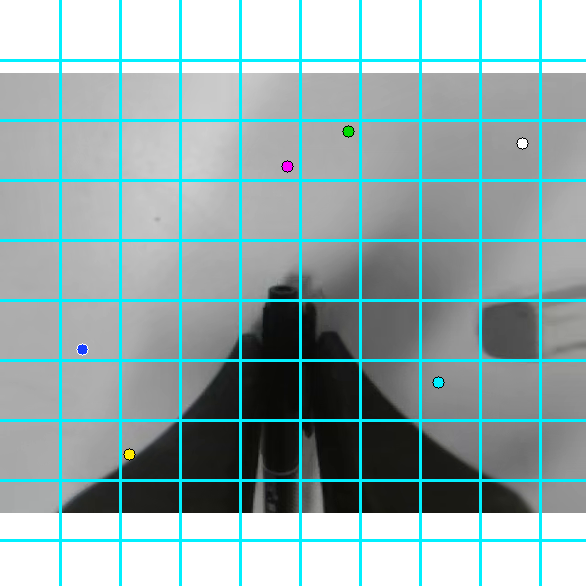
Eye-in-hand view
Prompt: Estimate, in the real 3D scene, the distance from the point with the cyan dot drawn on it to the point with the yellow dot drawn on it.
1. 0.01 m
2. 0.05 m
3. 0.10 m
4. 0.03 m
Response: 3

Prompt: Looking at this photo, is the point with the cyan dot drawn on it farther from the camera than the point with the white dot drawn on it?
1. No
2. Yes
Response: 2

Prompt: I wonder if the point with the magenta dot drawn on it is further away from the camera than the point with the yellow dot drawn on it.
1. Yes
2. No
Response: 2

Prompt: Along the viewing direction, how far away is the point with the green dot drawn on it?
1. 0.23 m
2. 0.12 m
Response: 2

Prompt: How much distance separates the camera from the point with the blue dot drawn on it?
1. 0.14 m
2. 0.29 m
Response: 1

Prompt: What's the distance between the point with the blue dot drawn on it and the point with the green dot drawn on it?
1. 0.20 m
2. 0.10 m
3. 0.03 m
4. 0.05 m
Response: 2

